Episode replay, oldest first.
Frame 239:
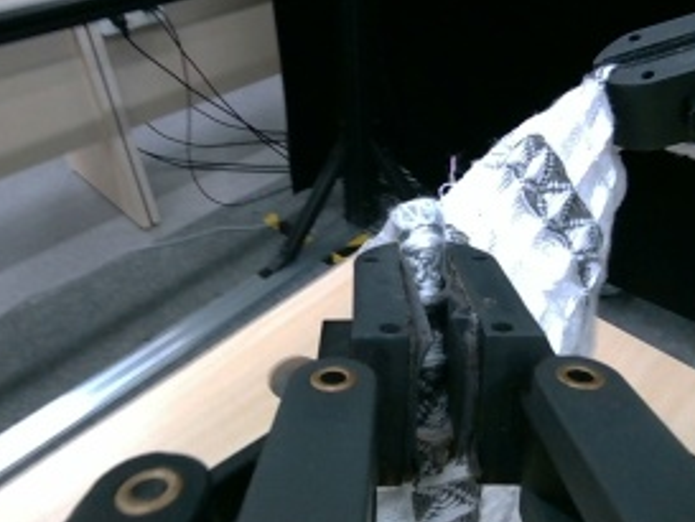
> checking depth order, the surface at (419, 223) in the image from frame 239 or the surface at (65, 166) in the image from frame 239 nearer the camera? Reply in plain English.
That's the surface at (419, 223) in the image from frame 239.
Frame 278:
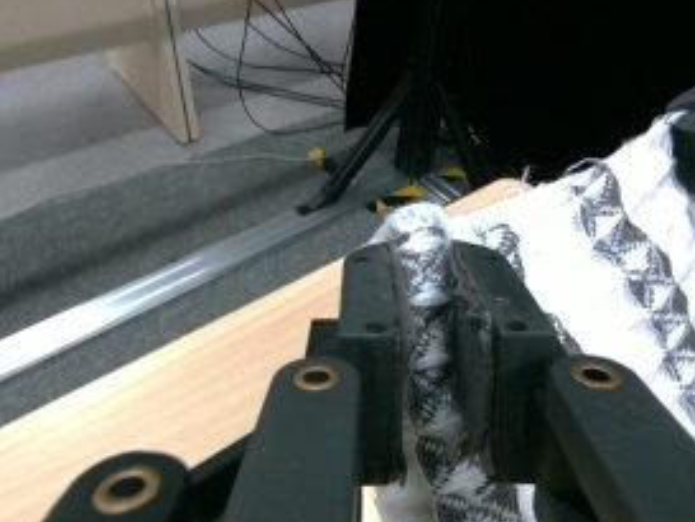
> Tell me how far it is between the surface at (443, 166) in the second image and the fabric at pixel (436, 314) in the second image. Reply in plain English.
Looks like 157.7 cm.
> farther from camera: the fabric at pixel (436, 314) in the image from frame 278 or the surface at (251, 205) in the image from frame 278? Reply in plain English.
The farther one is the surface at (251, 205) in the image from frame 278.
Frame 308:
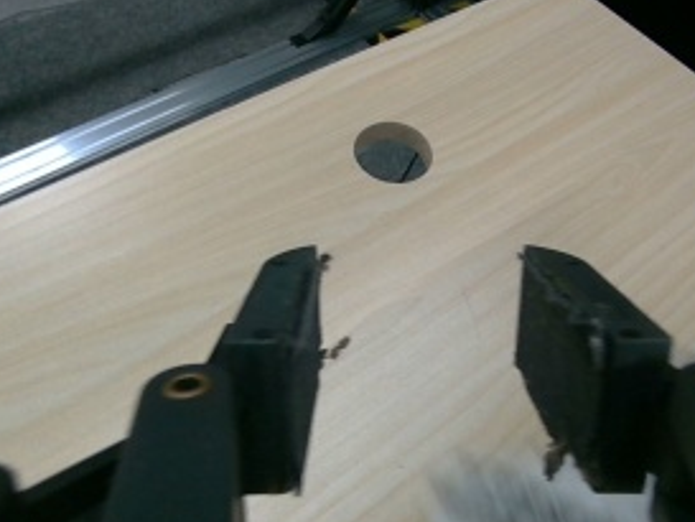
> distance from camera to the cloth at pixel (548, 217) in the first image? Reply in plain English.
The camera is 12.6 cm from the cloth at pixel (548, 217) in the first image.
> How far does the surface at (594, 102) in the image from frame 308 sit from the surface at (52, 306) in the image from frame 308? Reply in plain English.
My estimate is 36.1 cm.
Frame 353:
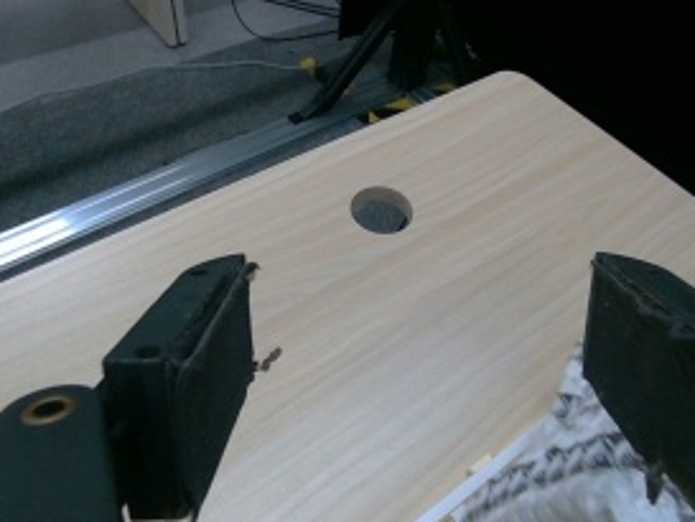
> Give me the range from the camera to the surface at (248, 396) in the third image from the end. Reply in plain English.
Estimated at 37.2 cm.
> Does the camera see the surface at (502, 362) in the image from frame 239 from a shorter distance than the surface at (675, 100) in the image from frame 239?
yes
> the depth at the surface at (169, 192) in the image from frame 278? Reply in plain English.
149.9 cm or so.
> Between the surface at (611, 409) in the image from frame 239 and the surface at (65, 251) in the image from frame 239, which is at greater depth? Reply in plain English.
The surface at (65, 251) in the image from frame 239.
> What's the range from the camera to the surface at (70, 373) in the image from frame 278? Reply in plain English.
Roughly 110.7 cm from the viewpoint.
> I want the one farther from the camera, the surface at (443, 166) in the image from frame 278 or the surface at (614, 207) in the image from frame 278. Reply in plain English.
The surface at (443, 166) in the image from frame 278 is farther.
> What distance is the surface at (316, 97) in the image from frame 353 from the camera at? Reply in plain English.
About 144.4 cm from the camera.
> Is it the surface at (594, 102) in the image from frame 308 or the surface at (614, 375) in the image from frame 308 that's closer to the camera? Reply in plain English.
That would be the surface at (614, 375) in the image from frame 308.
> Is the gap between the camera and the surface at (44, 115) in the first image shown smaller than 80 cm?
no
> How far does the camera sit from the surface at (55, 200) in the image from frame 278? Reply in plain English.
It's about 145.6 cm away.
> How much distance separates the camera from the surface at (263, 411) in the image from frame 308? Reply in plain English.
The depth is 7.3 cm.
